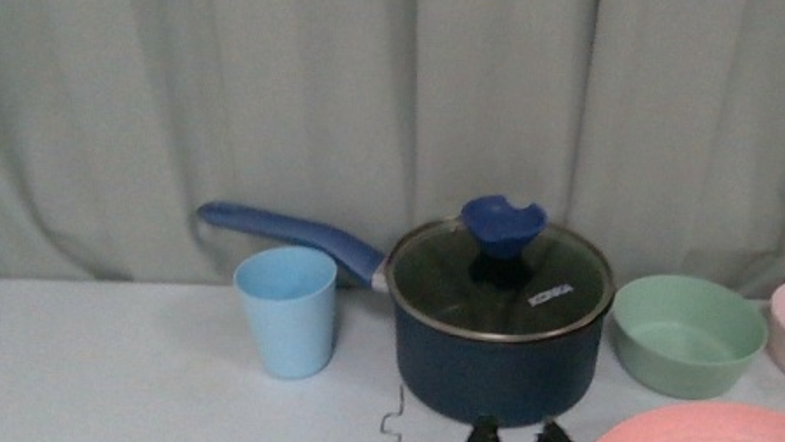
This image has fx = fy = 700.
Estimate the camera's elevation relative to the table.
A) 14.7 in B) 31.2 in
A)
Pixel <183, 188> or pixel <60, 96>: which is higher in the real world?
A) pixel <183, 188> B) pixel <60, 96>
B)
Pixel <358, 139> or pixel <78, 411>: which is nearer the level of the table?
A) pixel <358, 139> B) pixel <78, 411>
B)
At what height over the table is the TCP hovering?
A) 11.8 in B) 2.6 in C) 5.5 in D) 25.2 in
A)
